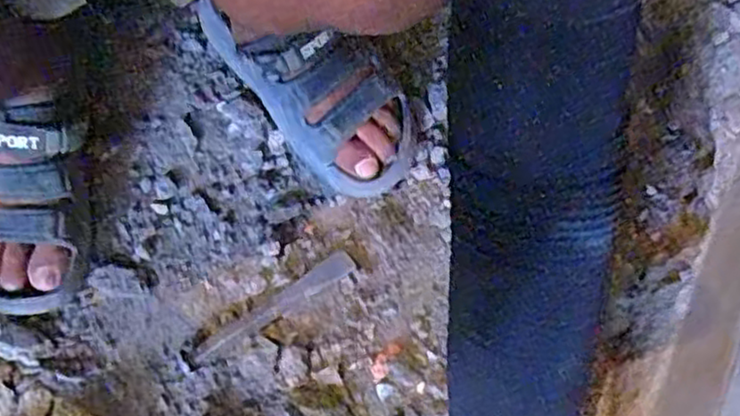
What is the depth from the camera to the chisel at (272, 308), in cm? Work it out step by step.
Opposite edges: (188, 361), (351, 257)
True size across the line of sight ≈ 16.7 cm
Apparent size = sqrt((351 - 188)^2 + (361 - 257)^2) = 193 px
Focal length ≈ 720 px
Distance from the camera = focal length * true size / apparent size = 720 * 16.7 / 193 = 62.3 cm
